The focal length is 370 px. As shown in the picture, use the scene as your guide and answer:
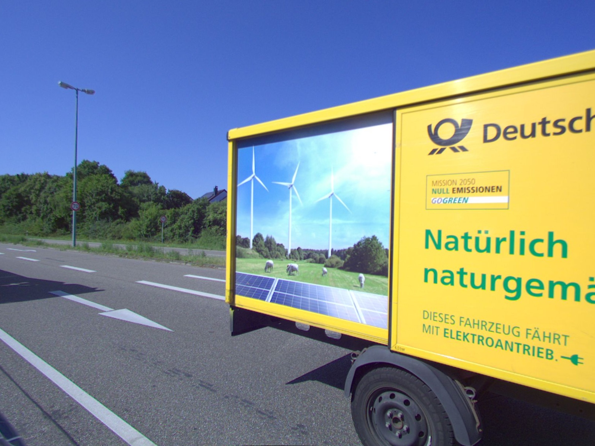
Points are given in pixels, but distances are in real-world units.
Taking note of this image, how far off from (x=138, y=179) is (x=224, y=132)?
236 ft

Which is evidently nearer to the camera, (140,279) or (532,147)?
(532,147)

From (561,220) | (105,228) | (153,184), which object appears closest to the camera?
(561,220)

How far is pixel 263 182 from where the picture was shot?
296 cm

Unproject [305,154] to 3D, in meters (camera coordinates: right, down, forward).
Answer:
(0.05, -0.48, 2.70)

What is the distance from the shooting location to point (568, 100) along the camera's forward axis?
1719 mm

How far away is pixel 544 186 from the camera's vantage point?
1.78 meters

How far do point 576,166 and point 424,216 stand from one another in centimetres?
71

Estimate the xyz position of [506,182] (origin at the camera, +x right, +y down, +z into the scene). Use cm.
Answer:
(103, -19, 189)

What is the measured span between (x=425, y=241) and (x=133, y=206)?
2489 inches

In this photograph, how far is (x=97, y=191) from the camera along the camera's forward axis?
166ft

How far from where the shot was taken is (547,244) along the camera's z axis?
176cm

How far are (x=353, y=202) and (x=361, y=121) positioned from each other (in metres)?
0.49

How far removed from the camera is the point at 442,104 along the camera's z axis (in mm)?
2046

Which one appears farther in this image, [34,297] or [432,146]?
[34,297]

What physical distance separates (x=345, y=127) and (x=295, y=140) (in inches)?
17.1

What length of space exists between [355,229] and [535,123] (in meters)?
1.07

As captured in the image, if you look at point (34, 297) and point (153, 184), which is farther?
point (153, 184)

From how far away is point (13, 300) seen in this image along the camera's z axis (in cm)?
719

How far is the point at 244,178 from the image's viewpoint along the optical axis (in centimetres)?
312

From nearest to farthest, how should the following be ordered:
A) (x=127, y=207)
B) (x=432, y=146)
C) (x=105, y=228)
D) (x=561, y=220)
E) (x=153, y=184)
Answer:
(x=561, y=220) < (x=432, y=146) < (x=105, y=228) < (x=127, y=207) < (x=153, y=184)

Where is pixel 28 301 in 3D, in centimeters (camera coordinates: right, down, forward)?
(-548, 154, 726)

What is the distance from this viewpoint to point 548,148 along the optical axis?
1.77 metres
